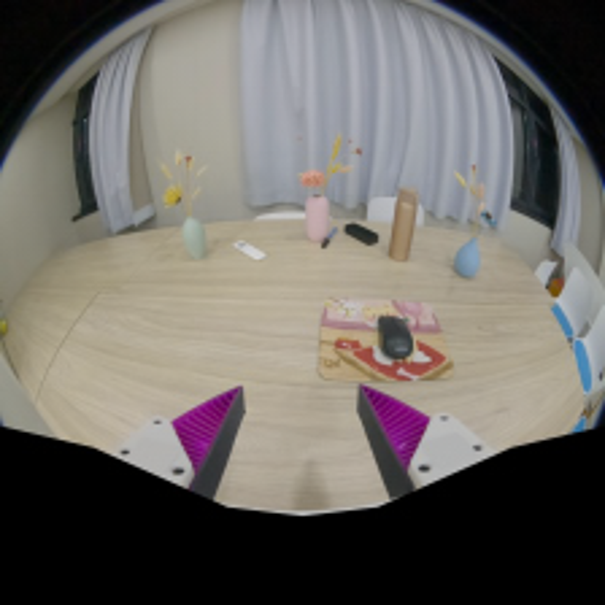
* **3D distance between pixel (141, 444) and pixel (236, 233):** 828 mm
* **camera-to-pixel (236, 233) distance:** 816 mm
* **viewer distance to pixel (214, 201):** 1263 mm
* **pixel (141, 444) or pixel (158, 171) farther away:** pixel (158, 171)
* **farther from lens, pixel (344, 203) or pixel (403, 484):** pixel (344, 203)
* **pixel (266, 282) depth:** 577 mm
